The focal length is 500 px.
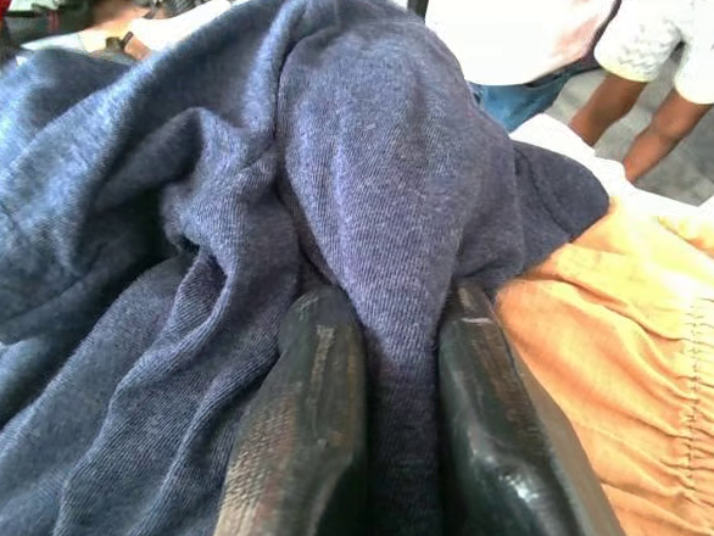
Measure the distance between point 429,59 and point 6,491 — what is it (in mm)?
122

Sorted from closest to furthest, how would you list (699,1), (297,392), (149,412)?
(297,392) < (149,412) < (699,1)

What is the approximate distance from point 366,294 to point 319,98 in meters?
0.05

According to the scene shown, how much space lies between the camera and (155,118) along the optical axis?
0.342 feet

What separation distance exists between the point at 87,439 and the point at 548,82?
85.8 cm

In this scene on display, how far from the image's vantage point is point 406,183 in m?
0.09

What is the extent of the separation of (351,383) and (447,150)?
0.166 ft

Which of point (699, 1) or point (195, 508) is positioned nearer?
point (195, 508)

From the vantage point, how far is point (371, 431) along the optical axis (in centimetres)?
7.1

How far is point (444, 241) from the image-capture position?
0.08 m

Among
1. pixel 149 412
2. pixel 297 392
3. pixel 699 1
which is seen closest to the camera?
pixel 297 392

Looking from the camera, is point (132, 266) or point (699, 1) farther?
point (699, 1)

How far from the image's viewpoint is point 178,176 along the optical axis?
106 millimetres

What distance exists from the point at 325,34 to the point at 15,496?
11.6 centimetres

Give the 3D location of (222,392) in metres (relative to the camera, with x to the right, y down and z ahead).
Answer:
(-0.023, 0.022, 0.086)

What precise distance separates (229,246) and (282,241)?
0.01 metres

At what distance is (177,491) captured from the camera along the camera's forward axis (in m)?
0.08

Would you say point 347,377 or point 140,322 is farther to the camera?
point 140,322

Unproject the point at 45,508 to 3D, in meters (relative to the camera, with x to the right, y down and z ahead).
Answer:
(-0.056, 0.044, 0.089)

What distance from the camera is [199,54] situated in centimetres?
11.4

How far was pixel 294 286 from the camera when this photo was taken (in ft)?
0.32

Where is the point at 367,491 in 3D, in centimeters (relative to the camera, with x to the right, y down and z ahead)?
(0.1, 2.9, 6.3)

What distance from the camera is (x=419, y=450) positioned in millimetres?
70
